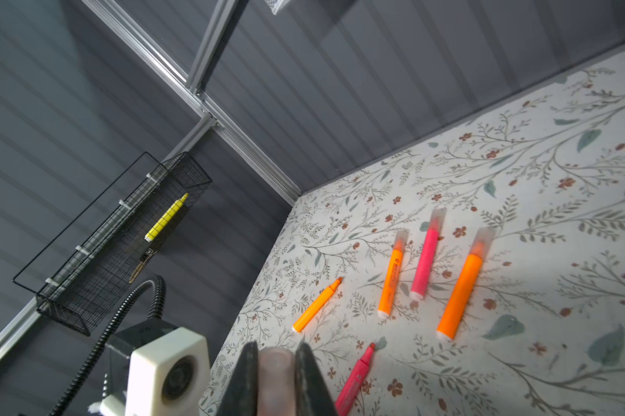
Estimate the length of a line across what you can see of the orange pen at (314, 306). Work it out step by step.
Real size ≈ 11.8 cm
Edges: (295, 330), (340, 277)
Size in the image = √((340 − 295)² + (330 − 277)²) = 70 px
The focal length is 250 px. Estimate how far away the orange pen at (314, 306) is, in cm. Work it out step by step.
Distance = focal length × real size ÷ size in the image = 250 × 11.8 ÷ 70 = 42.1 cm
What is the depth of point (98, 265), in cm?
55.6
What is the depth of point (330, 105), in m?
0.602
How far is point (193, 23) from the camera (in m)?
0.608
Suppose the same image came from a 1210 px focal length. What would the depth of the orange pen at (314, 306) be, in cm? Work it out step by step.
Distance = focal length × real size ÷ size in the image = 1210 × 11.8 ÷ 70 = 204.0 cm
